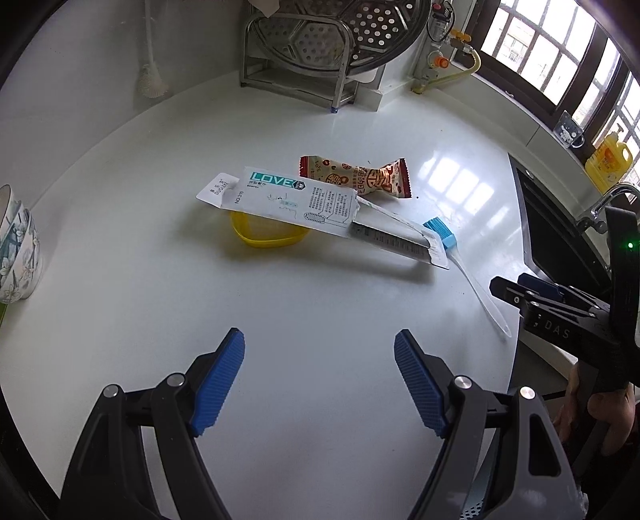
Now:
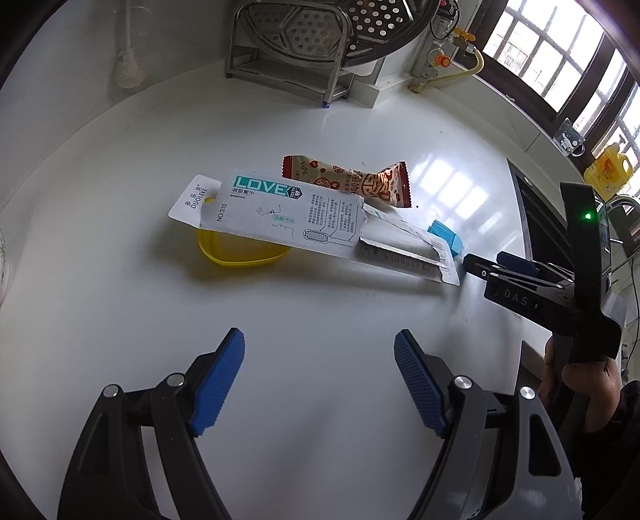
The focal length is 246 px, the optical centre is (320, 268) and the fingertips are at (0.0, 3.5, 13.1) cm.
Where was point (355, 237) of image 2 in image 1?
[348, 220]
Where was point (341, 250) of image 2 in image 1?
[336, 230]
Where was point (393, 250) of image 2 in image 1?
[382, 231]
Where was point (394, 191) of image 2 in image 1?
[395, 184]
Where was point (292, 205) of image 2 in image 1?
[296, 194]
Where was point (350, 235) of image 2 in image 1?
[344, 218]
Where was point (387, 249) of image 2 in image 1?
[378, 229]
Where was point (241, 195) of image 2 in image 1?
[255, 185]
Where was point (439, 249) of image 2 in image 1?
[429, 238]
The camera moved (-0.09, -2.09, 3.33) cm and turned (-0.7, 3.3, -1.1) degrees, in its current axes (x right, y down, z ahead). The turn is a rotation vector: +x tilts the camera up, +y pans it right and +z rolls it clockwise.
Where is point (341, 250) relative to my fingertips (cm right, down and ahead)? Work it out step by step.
In image 1: (336, 230)
Lens distortion: small
Corrected for the turn = (336, 230) rotated by (0.7, -3.3, 1.1) degrees = (323, 227)
Shift in y = 227 - 250 = -23 px
Pixels from centre = 227 - 268 = -41 px
Depth = (focal length * move down - pixels from centre * move ahead) / shift = (246 * (-2.09) - (-41) * 3.33) / (-23) = (-514.14 - (-136.53)) / (-23) = -377.61 / (-23) = 16.4 cm
Right of the camera = (x - centre x) * depth / focal length = (341 - 320) * 16.4 / 246 = 1.4 cm
Down from the camera = (y - centre y) * depth / focal length = (250 - 268) * 16.4 / 246 = -1.2 cm
Offset = (right, down, depth) - fingertips = (1.4, -1.2, 16.4) - (0.0, 3.5, 13.1) = (1.4, -4.7, 3.3) cm
Between the fingers? no
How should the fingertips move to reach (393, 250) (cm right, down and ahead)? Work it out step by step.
In image 1: (382, 231)
Lens distortion: too large to triangulate
Depth by eye: about 17.5 cm
Right of the camera: about 5.4 cm
Down from the camera: about -1.3 cm
Offset = (right, down, depth) - fingertips = (5.4, -1.3, 17.5) - (0.0, 3.5, 13.1) = (5.4, -4.8, 4.4) cm
Between the fingers? no
